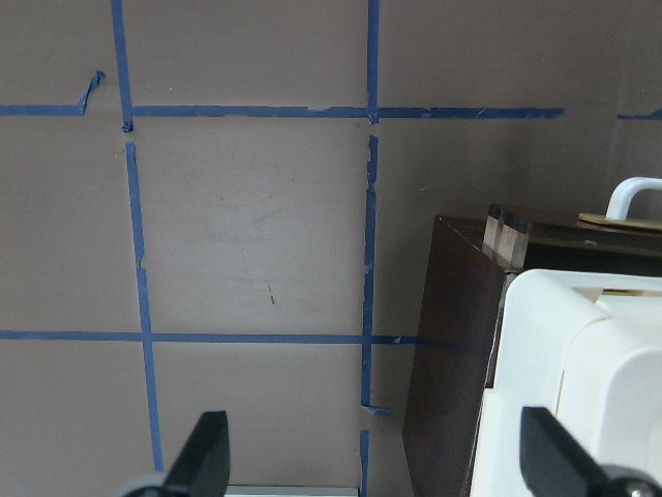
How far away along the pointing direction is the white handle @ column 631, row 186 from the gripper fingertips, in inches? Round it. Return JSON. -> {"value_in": 8}
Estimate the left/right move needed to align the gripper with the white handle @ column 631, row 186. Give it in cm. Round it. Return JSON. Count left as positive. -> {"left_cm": -21}
